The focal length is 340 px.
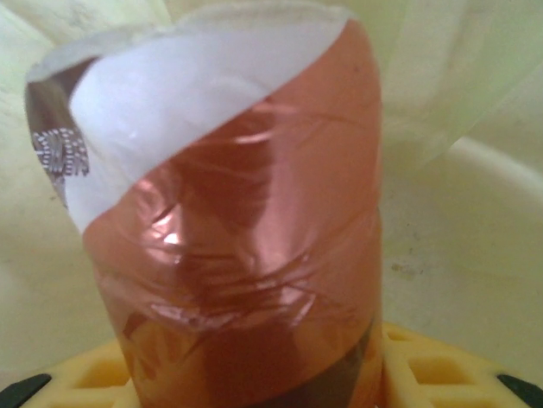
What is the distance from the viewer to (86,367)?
65 mm

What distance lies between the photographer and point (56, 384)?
0.06 metres

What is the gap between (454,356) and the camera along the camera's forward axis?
6.9 centimetres

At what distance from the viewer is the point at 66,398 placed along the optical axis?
2.21 inches

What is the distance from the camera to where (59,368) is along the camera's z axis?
0.07 m

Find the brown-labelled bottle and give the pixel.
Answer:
[248, 241]

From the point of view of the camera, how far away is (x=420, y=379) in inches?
2.72

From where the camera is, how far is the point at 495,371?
6.3cm

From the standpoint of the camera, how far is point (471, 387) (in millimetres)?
58
